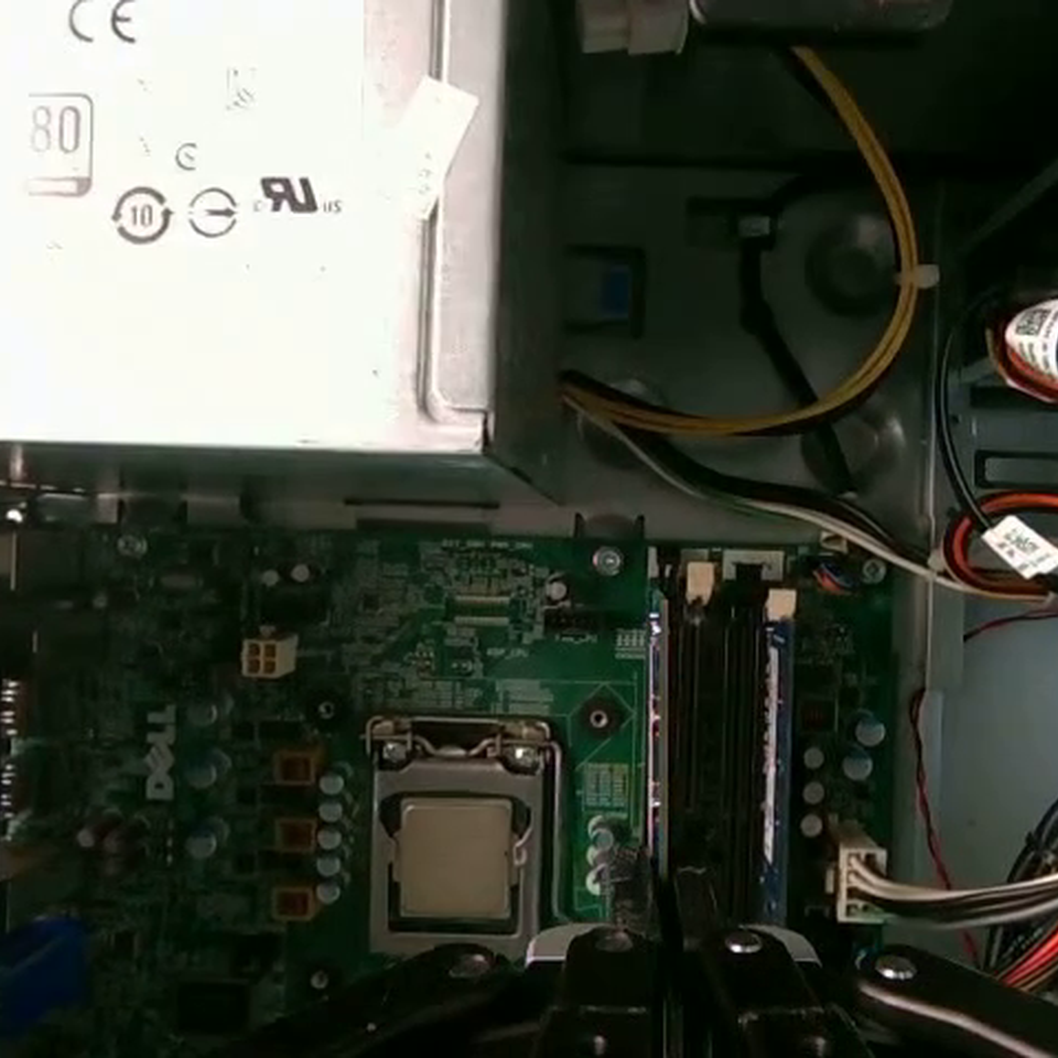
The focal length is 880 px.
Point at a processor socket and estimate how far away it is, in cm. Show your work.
Location: (466, 805)
Opposite edges: (373, 838), (549, 838)
Span in the image = 549 − 373 = 176 px
True span ≈ 4.7 cm
Distance = focal length × true span ÷ span in the image = 880 × 4.7 ÷ 176 = 23.5 cm
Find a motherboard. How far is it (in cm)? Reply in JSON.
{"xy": [309, 759], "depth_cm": 23.4}
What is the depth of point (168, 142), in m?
0.099
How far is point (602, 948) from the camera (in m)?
0.103
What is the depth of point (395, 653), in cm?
24.0
